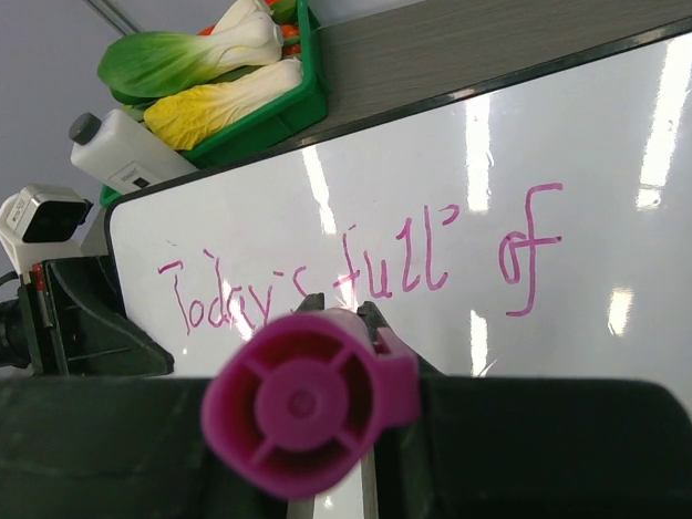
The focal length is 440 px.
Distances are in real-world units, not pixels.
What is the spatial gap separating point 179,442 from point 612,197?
18.8 cm

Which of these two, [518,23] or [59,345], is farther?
[518,23]

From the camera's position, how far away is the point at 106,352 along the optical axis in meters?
0.322

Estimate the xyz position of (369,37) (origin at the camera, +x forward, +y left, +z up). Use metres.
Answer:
(0.565, -0.031, 0.293)

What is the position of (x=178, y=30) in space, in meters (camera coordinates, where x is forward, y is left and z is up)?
(0.793, 0.309, 0.424)

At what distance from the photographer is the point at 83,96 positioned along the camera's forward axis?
0.760 m

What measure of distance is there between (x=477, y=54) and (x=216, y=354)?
0.399m

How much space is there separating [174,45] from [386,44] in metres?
0.261

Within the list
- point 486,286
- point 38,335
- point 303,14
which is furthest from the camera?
point 303,14

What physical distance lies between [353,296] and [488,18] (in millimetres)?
401

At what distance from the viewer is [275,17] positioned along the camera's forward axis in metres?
0.586

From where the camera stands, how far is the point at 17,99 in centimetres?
68.5

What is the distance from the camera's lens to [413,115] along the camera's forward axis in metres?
0.208

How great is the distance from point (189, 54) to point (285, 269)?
391 mm

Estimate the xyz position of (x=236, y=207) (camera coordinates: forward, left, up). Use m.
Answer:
(0.275, 0.069, 0.033)

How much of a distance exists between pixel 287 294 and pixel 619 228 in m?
0.175

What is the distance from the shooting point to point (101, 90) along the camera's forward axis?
782 millimetres

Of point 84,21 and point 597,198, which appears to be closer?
point 597,198

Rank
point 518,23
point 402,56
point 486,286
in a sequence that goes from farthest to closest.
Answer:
point 402,56
point 518,23
point 486,286

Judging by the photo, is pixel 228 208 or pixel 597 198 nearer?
pixel 597 198

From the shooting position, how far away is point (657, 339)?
17.2 centimetres

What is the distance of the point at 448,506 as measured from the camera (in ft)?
0.107

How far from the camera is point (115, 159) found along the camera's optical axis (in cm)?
47.4
